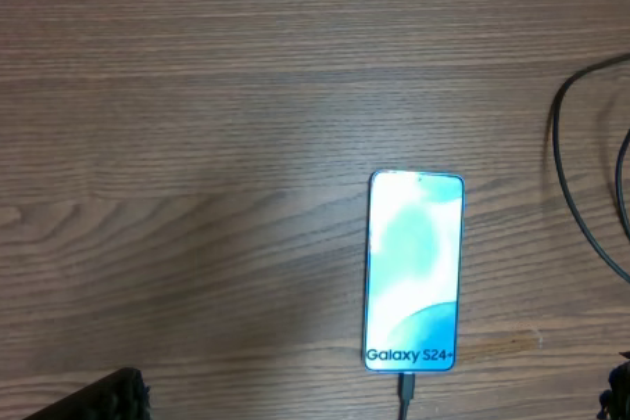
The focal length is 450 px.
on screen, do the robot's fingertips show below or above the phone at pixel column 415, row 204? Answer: The robot's fingertips appear below the phone at pixel column 415, row 204 in the photo.
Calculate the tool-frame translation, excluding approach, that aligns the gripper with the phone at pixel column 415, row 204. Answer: Move the gripper 1.5 inches right and 2.5 inches down.
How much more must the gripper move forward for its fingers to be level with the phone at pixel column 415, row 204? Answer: 10.1 inches forward.
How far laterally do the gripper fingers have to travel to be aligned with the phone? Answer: 1.5 inches right, approximately.
